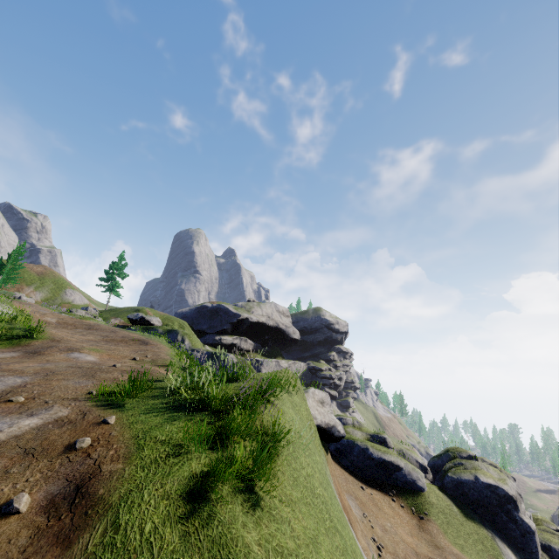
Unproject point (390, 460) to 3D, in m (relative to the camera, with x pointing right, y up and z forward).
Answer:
(7.84, -12.76, 19.67)

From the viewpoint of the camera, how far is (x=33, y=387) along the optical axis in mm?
6945

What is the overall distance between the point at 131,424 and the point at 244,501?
260 centimetres

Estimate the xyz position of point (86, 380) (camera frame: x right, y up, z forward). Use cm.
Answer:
(-553, -290, 803)

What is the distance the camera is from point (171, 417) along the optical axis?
5.98 meters

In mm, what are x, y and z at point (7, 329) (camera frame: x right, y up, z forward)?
(-13210, -2438, 13570)

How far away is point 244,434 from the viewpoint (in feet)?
19.8

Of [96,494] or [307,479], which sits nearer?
[96,494]

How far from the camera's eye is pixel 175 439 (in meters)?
5.22

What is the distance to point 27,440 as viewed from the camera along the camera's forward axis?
476 cm

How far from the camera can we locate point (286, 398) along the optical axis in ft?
33.9

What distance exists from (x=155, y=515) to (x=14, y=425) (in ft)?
11.2

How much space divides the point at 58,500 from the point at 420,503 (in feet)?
72.1

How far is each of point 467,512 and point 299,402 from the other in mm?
17555

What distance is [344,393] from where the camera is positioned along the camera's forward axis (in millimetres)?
72750

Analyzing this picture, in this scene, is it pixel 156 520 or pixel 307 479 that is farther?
pixel 307 479

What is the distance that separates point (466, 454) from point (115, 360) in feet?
87.7

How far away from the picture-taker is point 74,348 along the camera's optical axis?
1305cm

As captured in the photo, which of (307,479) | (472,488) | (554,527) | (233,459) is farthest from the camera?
(554,527)

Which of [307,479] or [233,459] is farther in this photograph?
[307,479]

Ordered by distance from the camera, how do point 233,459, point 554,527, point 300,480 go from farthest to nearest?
point 554,527 → point 300,480 → point 233,459

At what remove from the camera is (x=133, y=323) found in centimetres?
3812

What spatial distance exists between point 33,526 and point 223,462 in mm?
2504
